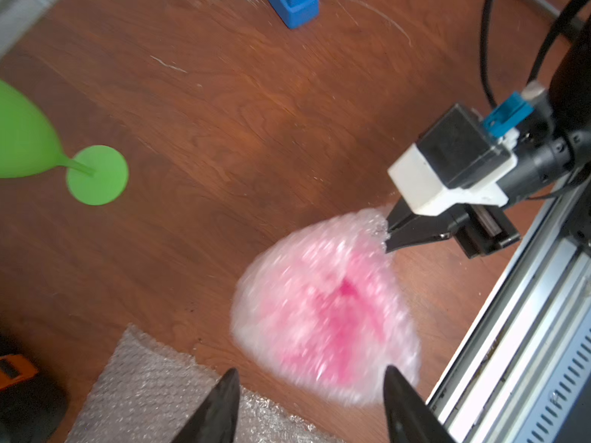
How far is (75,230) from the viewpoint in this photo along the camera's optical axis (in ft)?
1.125

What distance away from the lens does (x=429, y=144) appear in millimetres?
127

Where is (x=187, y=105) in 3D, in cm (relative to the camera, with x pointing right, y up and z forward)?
(-14.3, 14.5, 35.8)

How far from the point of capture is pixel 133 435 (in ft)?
1.000

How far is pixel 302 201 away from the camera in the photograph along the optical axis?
13.07 inches

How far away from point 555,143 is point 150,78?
17.41 inches

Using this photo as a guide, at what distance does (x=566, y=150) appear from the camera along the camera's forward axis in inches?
6.07

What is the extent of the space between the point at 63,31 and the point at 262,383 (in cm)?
51.8

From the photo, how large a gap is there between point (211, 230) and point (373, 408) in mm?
286

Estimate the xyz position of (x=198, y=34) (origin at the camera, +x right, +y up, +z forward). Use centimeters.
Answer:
(-13.2, 24.2, 37.2)

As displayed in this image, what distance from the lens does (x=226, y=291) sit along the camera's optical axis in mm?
322

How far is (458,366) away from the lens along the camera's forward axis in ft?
0.996

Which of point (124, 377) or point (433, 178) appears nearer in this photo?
point (433, 178)

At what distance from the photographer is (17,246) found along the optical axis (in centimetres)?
34.4

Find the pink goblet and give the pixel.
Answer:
(333, 311)

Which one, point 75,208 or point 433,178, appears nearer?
point 433,178

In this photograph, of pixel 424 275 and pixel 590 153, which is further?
pixel 424 275

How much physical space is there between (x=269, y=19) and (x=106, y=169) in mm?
291
